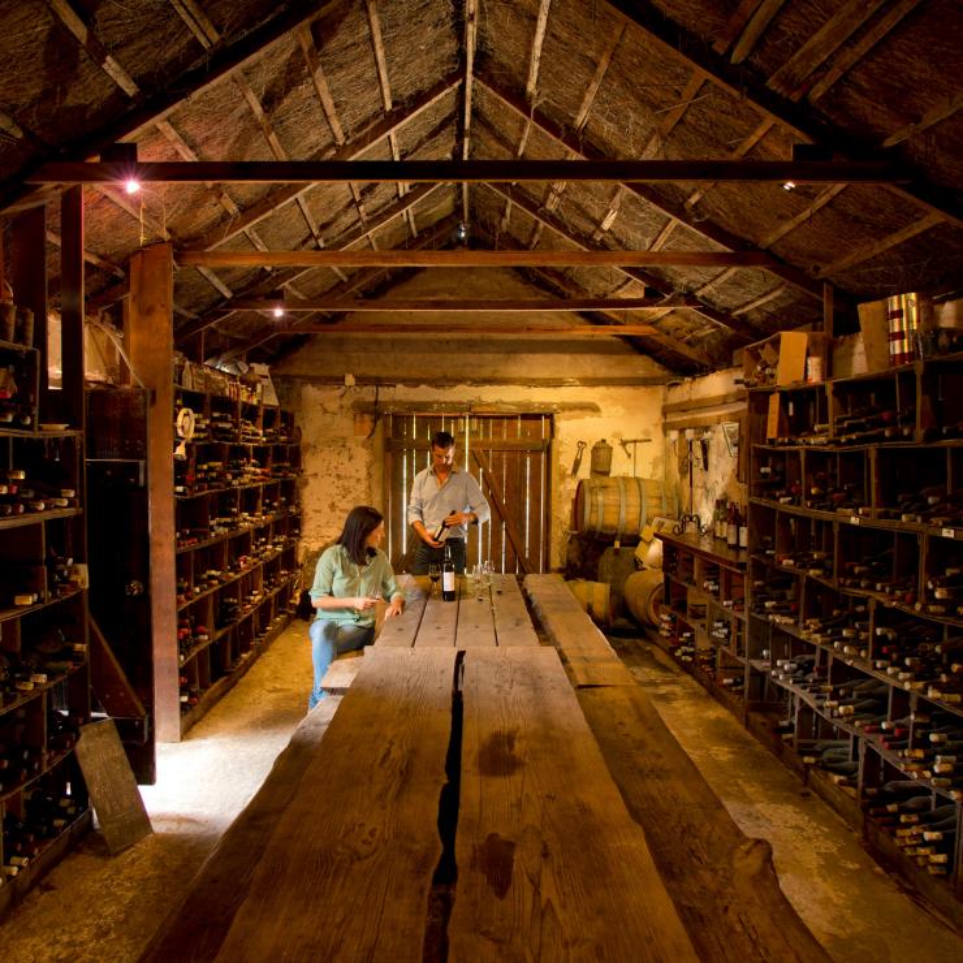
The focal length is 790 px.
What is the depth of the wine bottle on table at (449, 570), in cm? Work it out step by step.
Endpoints: (447, 541), (449, 601)
Actual size: about 36.6 cm
Apparent size = sqrt((449 - 447)^2 + (601 - 541)^2) = 60 px
Distance = focal length * actual size / apparent size = 790 * 36.6 / 60 = 481.9 cm
